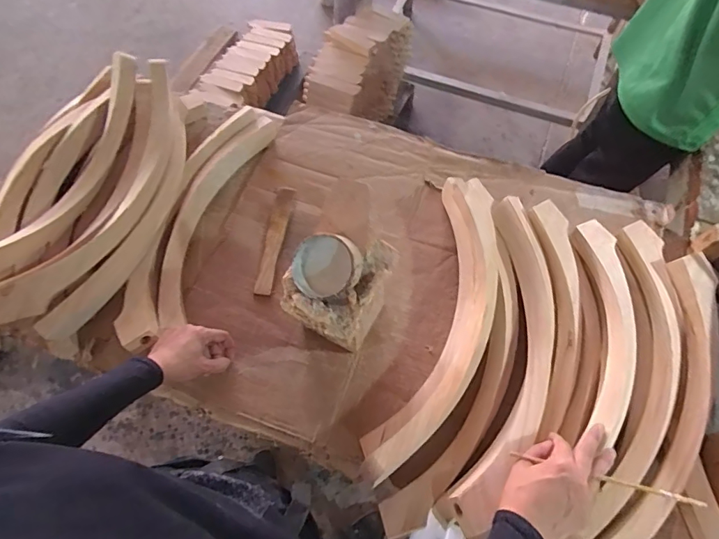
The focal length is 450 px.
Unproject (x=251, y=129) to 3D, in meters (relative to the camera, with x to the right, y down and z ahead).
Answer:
(-0.215, -0.277, 0.887)

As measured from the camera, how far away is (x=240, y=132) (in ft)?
2.874

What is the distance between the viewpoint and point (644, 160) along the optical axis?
1.060 metres

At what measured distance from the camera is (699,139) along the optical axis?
90.1 centimetres

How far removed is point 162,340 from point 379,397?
33.5 centimetres

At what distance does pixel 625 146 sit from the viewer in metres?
1.079

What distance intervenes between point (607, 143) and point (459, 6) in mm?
1356

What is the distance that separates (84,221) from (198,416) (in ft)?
2.918

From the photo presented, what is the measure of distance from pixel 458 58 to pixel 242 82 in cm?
114.8

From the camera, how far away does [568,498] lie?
0.473 meters

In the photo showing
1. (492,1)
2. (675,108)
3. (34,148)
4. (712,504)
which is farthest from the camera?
(492,1)

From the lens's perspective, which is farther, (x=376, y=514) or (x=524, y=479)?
(x=376, y=514)

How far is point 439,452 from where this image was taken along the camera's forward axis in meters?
0.629

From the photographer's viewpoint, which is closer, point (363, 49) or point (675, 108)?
point (675, 108)

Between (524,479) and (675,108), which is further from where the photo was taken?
(675,108)

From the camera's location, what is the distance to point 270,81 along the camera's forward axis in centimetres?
176.9

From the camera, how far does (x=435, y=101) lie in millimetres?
2031

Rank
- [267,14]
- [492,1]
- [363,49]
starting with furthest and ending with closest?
[267,14] > [492,1] > [363,49]

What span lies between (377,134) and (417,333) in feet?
1.384

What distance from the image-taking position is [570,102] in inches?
80.20

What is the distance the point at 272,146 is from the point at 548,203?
0.541m

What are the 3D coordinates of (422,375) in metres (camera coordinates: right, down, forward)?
(0.100, 0.167, 0.705)

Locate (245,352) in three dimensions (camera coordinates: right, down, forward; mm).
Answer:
(-185, 135, 726)
